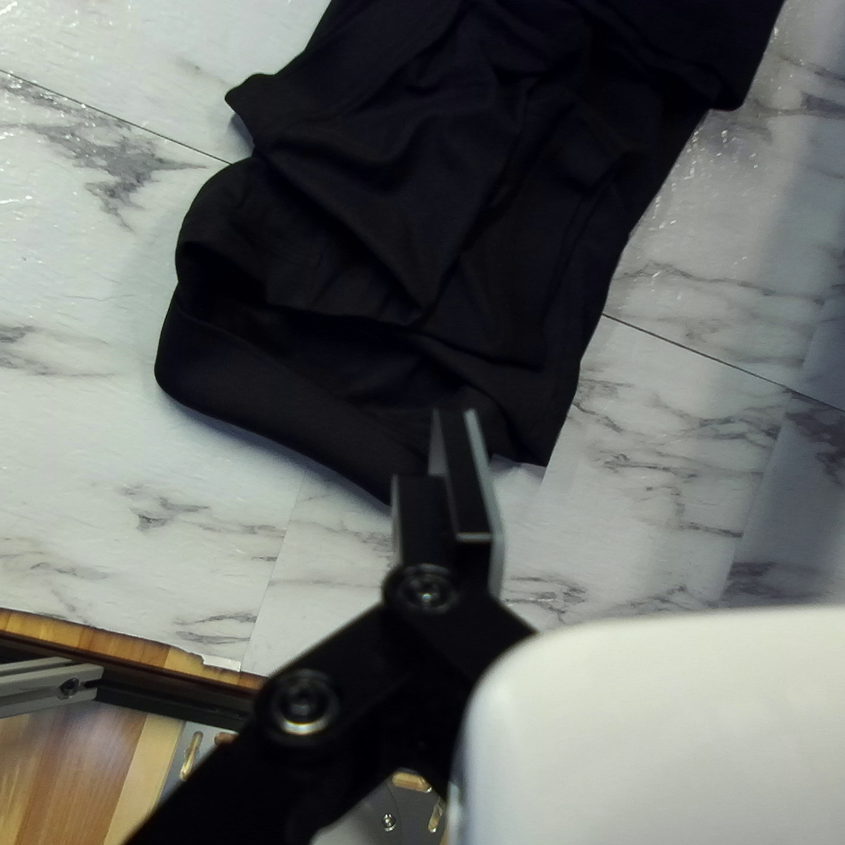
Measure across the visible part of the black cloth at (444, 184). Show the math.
Physical span ≈ 24.3 cm
Edge pixels: (240, 86), (614, 266)
Span in pixels = √((614 - 240)² + (266 - 86)²) = 415 px
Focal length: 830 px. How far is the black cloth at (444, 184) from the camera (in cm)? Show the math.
Depth = focal length · physical span / span in pixels = 830 · 24.3 / 415 = 48.6 cm
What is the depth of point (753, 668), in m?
0.072
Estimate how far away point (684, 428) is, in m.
0.550
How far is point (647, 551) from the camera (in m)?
0.553
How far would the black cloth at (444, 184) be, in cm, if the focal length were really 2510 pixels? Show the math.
Depth = focal length · physical span / span in pixels = 2510 · 24.3 / 415 = 147.0 cm
